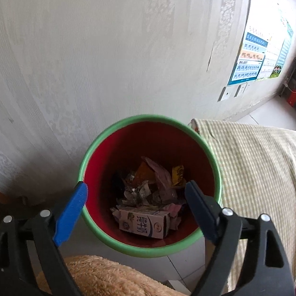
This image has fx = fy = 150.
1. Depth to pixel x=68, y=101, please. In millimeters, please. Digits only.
286
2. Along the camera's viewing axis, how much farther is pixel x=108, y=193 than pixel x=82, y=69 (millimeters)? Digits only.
104
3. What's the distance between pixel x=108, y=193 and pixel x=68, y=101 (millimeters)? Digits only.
245
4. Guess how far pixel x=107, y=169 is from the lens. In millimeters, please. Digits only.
330
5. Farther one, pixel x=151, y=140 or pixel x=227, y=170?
pixel x=151, y=140
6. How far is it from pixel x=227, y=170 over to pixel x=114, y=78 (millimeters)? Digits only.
318
